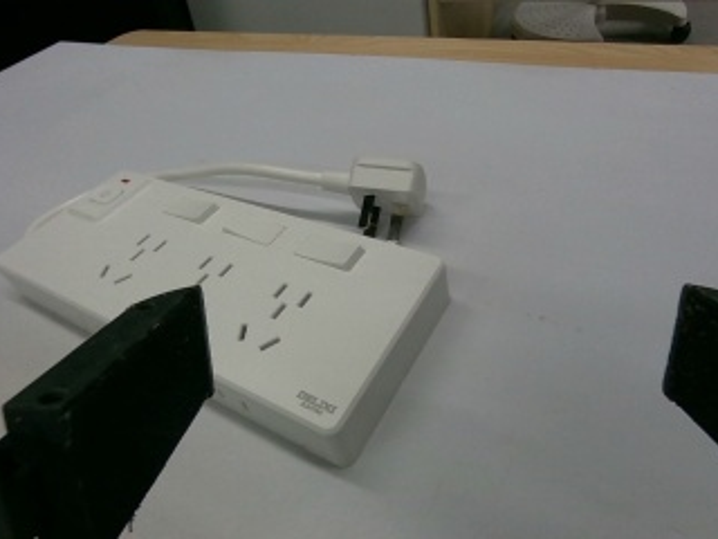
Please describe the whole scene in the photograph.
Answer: A white power strip with several sockets and switches lies on a white surface, with its cable and plug resting behind it. Two dark gripper jaws are visible at the left and right of the view. A light wooden edge runs along the far side of the surface, with some partly visible objects beyond it.
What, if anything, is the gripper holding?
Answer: Nothing; the gripper is open.
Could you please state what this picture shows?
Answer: The picture shows a white power strip with an attached cable and plug on a white surface, seen between two dark gripper jaws.
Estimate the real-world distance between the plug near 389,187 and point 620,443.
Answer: 14.2 cm
